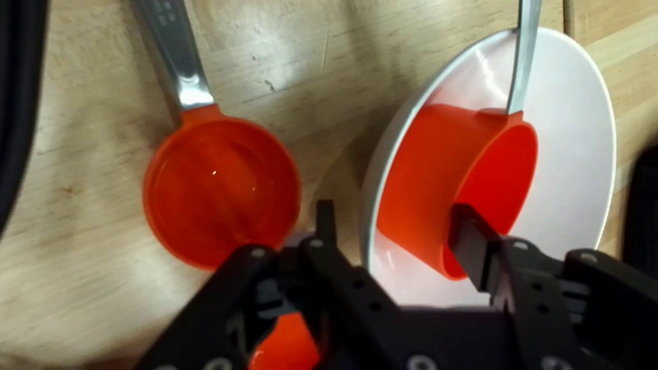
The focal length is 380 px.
From the lens, the point at (x=267, y=189) is about 18.9 centimetres away.
A string stretched from the red measuring cup at pixel (x=426, y=180) to the point at (x=267, y=189) would measure 7.7 centimetres.
Seen from the camera, of the red measuring cup at pixel (x=426, y=180) and the point at (x=500, y=216) the further one is the point at (x=500, y=216).
The point at (x=127, y=269) is at a depth of 17.5 centimetres.
